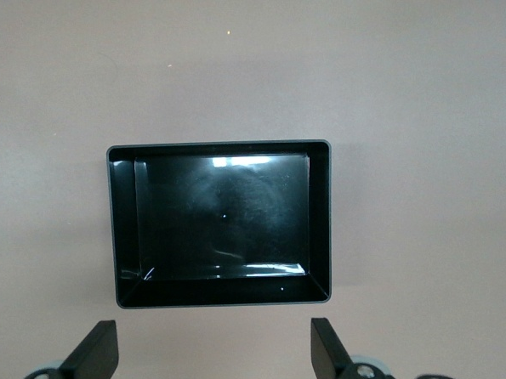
To be level with the black box at pixel (x=321, y=222), the gripper must still advance 36.0 centimetres.
The lateral correction needed for the black box at pixel (x=321, y=222) is to the right.
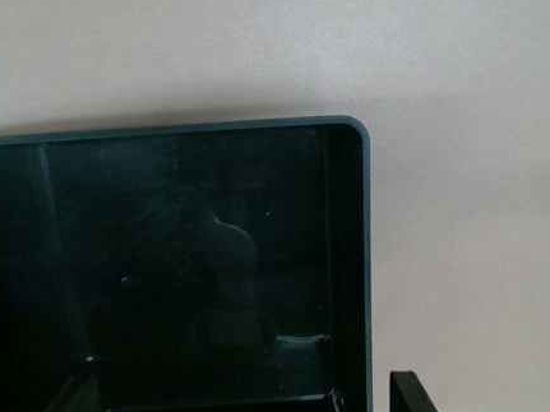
To be level with the black box at pixel (x=360, y=276), the gripper must still advance 12.5 centimetres.
The lateral correction needed for the black box at pixel (x=360, y=276) is to the right.
